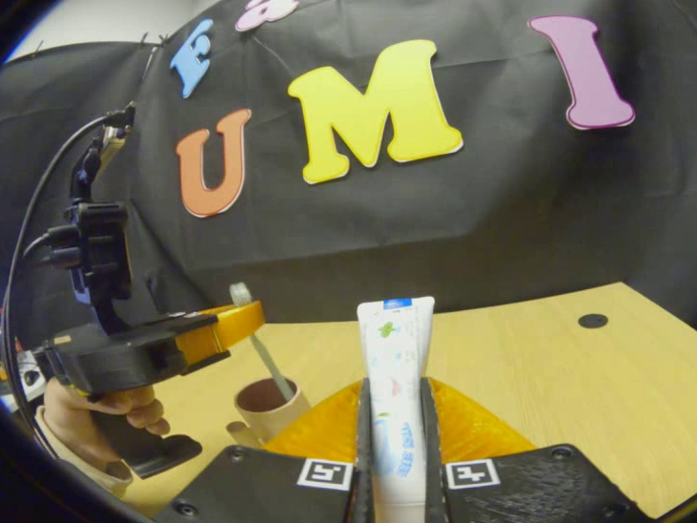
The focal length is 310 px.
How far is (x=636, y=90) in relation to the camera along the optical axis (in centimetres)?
28.6

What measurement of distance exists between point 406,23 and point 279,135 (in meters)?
0.452

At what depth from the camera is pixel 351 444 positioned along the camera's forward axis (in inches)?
3.36

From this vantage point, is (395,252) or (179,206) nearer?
(395,252)

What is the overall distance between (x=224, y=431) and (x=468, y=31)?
96.0cm

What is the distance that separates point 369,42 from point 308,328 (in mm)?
796

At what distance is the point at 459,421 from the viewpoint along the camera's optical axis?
9.4cm

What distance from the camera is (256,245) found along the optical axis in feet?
2.420

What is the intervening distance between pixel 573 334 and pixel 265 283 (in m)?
0.663

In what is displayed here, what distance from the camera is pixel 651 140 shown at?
31.0 centimetres

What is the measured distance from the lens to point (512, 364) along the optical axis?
0.366 metres

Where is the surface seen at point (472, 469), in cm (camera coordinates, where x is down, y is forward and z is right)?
(6.5, 5.9, 2.9)

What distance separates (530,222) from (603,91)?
0.344 metres

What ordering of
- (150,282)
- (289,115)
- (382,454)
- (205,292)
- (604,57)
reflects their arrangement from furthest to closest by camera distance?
(150,282), (205,292), (289,115), (604,57), (382,454)

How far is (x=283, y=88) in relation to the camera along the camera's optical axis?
2.225 ft

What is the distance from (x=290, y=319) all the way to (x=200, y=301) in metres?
0.334

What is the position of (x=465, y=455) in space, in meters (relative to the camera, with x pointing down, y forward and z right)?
(0.068, 0.070, 0.032)

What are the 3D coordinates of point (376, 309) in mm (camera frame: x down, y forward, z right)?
(31, 173, 15)

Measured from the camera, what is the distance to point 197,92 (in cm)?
82.6

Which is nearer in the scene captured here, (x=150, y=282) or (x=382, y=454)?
(x=382, y=454)

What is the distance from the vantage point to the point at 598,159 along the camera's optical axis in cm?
38.8

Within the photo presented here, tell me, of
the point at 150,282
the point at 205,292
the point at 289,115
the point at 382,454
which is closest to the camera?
the point at 382,454

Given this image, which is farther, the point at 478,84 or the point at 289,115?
the point at 289,115
